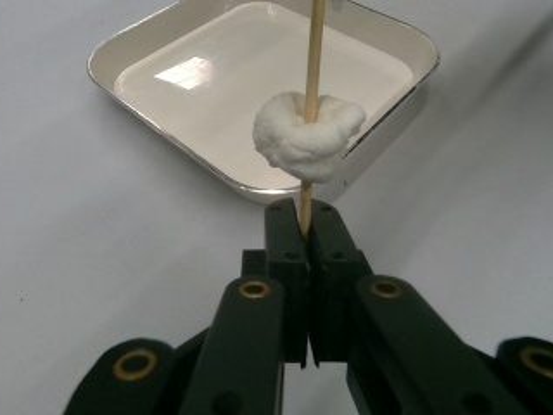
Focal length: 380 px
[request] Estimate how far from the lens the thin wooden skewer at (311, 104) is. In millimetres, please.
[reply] 67 millimetres.
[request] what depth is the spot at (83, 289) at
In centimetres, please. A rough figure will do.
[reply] 14 centimetres.
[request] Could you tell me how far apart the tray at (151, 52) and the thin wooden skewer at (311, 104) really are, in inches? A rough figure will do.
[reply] 8 inches.
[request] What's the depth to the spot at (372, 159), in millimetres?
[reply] 185 millimetres.
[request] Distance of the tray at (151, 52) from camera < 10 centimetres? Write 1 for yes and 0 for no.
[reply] 0
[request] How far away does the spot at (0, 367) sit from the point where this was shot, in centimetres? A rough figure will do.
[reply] 13 centimetres.
